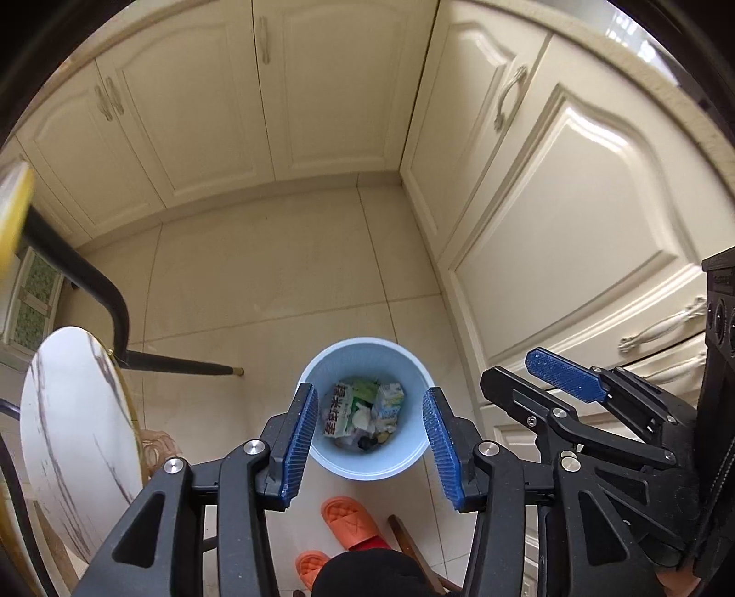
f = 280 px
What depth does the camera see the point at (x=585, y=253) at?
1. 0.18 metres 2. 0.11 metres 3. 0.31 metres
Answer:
3
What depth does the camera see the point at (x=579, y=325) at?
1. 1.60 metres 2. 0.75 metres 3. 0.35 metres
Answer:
3
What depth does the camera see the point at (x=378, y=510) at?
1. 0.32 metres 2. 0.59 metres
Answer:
2
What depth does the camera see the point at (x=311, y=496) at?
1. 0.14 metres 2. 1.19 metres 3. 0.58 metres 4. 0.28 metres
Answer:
3
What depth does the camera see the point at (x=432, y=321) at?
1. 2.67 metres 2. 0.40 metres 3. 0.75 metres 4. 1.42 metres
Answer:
3
